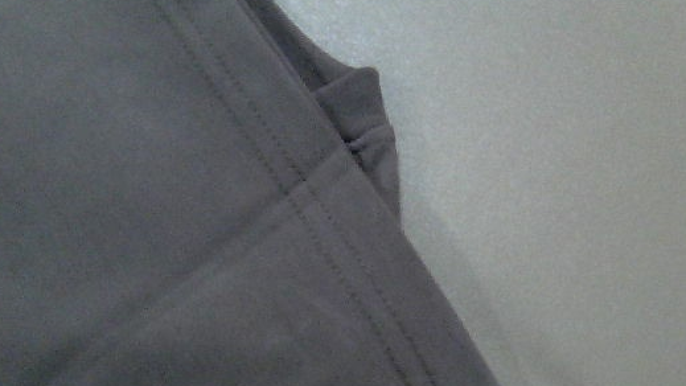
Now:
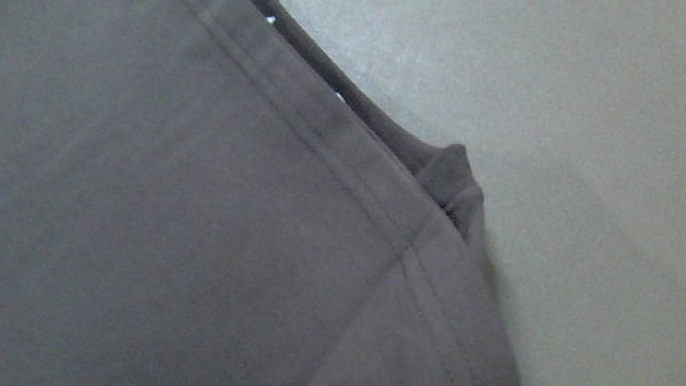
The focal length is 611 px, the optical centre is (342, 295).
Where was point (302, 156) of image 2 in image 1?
[156, 30]
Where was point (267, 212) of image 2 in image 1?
[101, 95]
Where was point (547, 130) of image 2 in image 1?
[469, 33]
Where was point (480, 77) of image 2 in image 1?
out of view
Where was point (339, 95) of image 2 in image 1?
out of view
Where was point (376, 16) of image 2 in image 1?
out of view
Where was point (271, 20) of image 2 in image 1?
out of view
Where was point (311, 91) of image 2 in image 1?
out of view
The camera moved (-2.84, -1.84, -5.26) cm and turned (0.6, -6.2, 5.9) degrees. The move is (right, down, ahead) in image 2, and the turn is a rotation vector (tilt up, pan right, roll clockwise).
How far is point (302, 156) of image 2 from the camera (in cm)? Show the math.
Match in image 1: (156, 30)
Lens distortion: small
With the camera's turn undone = (156, 30) rotated by (-0.6, 6.2, -5.9) degrees = (202, 61)
Disparity in x = 202 - 302 = -100 px
Pixels from centre = 202 - 342 = -140 px
Depth = (focal length * move right - pixels from centre * move ahead) / disparity = (611 * (-2.84) - (-140) * (-5.26)) / (-100) = (-1735.24 - 736.4) / (-100) = -2471.64 / (-100) = 24.7 cm
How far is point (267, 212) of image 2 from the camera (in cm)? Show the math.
Match in image 1: (101, 95)
Lens distortion: small
With the camera's turn undone = (101, 95) rotated by (-0.6, 6.2, -5.9) degrees = (157, 131)
Disparity in x = 157 - 267 = -110 px
Pixels from centre = 157 - 342 = -185 px
Depth = (focal length * move right - pixels from centre * move ahead) / disparity = (611 * (-2.84) - (-185) * (-5.26)) / (-110) = (-1735.24 - 973.1) / (-110) = -2708.34 / (-110) = 24.6 cm
